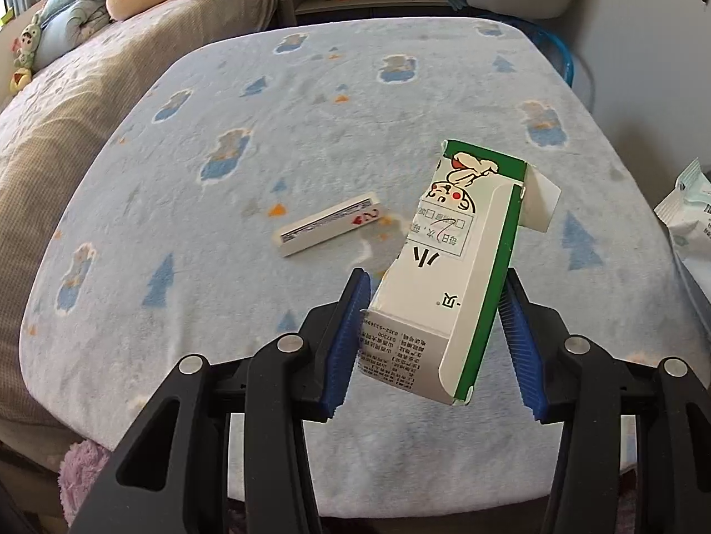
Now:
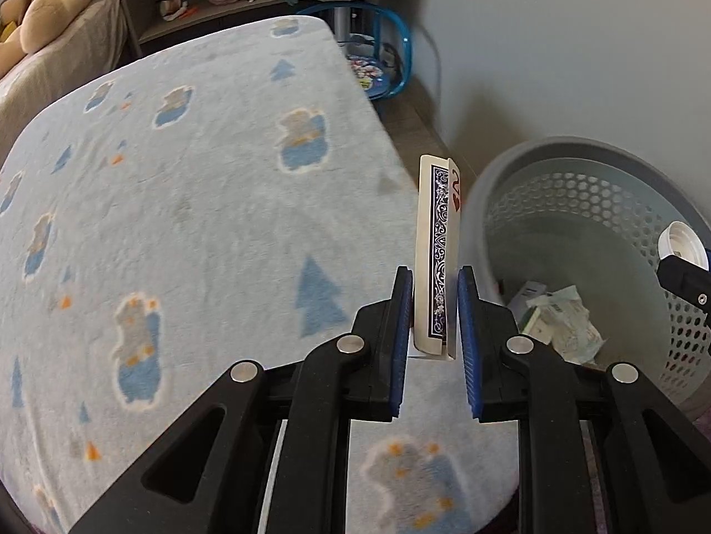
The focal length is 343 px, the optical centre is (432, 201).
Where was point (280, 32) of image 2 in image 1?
[486, 32]
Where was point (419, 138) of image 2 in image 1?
hidden
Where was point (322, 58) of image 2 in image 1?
[536, 64]
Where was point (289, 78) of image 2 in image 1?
[512, 73]
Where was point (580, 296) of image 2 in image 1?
hidden
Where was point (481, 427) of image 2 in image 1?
[686, 355]
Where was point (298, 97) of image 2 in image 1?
[526, 90]
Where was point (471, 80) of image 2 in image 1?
[626, 112]
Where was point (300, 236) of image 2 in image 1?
[559, 196]
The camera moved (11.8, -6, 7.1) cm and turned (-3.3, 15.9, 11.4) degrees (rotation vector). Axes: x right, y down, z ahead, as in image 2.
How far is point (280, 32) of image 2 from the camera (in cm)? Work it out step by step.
Same point in image 1: (486, 32)
Lens distortion: too large to triangulate
Estimated depth ≈ 44.6 cm
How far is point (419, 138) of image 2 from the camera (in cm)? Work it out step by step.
Same point in image 1: hidden, so can't triangulate
Estimated depth ≈ 98.6 cm
